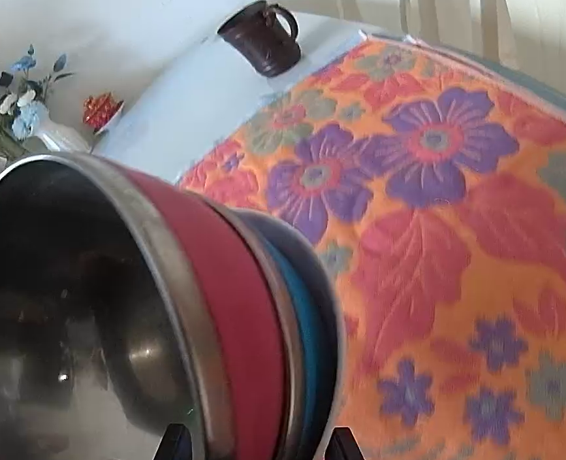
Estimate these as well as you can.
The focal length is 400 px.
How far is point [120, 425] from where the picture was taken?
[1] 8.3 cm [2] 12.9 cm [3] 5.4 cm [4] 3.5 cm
2
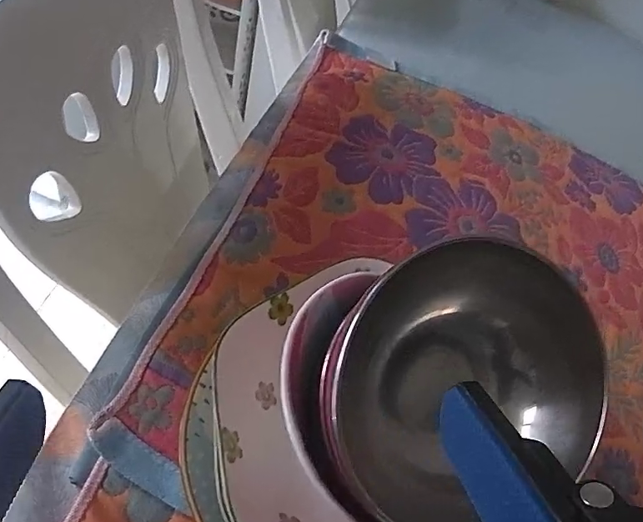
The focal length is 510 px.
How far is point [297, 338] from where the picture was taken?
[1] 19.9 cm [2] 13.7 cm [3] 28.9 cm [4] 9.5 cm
1
